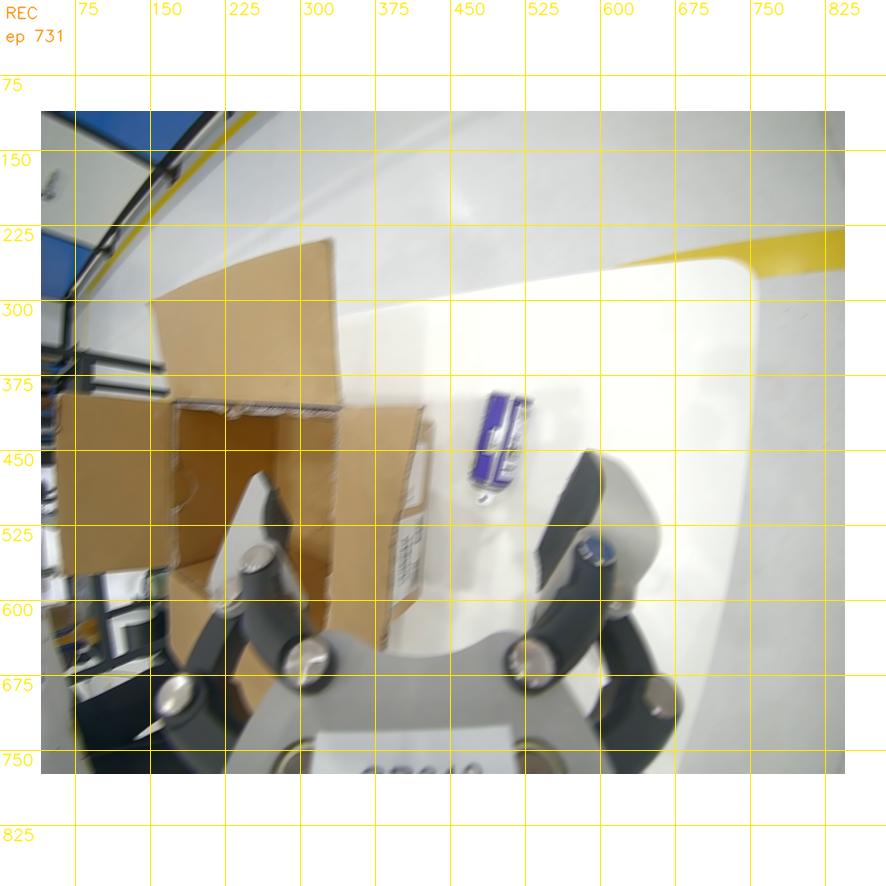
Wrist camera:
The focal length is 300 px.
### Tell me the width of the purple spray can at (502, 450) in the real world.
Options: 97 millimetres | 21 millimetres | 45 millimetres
45 millimetres

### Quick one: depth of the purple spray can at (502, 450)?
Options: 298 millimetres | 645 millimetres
298 millimetres

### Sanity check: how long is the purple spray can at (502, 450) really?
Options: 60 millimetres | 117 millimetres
117 millimetres

